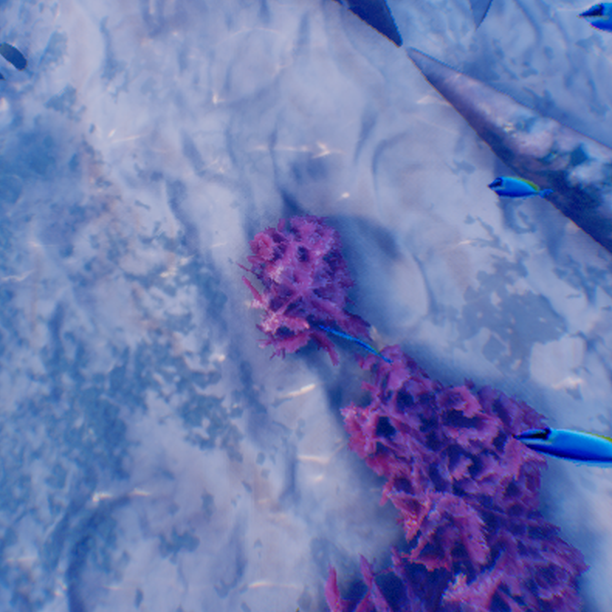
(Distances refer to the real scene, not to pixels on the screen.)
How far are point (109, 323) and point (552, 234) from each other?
5.47 meters

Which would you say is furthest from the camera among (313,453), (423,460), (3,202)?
(3,202)

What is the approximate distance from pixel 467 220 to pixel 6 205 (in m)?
5.96

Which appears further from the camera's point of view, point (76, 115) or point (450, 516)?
point (76, 115)

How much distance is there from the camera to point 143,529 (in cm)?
553

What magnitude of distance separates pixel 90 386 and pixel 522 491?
466 centimetres

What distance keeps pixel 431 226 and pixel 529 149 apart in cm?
149

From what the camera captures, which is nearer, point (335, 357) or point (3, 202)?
point (335, 357)

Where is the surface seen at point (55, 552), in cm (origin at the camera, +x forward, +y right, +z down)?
(544, -271, 260)

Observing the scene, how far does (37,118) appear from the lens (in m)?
6.40

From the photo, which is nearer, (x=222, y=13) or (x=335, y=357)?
(x=335, y=357)

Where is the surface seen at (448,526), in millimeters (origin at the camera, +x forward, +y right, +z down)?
(5380, 1318, 2057)

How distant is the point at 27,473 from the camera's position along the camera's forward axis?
5.57 meters

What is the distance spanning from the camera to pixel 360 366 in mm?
5799

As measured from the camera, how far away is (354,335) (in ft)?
18.5

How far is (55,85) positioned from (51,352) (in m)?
3.87

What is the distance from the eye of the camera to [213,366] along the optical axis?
5.76 m

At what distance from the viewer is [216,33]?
612 cm

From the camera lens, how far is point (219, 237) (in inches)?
230

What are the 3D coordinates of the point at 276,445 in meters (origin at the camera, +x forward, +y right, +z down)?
(5.71, -0.36, 1.48)

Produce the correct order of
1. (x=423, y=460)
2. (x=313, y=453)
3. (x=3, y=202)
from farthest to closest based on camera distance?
(x=3, y=202)
(x=313, y=453)
(x=423, y=460)

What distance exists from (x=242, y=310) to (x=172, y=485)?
6.70ft

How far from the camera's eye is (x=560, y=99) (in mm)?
6805
